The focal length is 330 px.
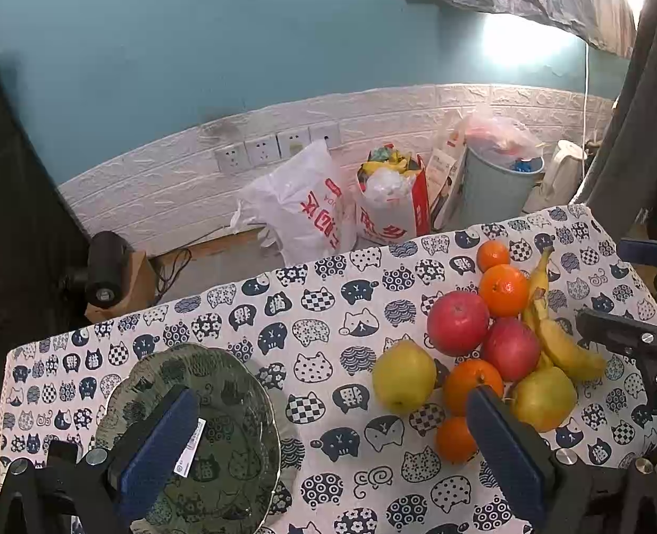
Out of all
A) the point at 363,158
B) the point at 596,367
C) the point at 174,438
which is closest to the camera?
the point at 174,438

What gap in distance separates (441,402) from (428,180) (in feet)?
2.379

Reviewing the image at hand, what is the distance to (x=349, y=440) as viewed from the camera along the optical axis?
11.18 inches

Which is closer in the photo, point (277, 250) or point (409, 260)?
point (409, 260)

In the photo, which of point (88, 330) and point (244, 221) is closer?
point (88, 330)

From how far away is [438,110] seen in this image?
817mm

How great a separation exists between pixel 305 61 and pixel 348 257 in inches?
21.34

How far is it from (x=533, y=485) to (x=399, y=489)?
0.250m

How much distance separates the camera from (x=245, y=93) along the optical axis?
2.264 ft

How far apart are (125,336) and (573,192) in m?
1.333

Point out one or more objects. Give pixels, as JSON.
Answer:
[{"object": "white barcode sticker", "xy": [189, 447]}]

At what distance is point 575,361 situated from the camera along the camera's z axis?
10.70 inches

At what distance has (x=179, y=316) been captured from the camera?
39.3 centimetres

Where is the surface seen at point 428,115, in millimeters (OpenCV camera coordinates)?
(281, -436, 826)

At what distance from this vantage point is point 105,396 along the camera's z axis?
349 mm

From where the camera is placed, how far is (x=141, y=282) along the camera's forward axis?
2.835 ft

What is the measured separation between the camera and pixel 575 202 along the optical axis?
55.7cm

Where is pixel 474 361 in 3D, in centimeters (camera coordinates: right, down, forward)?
(14.9, 9.4, 29.8)
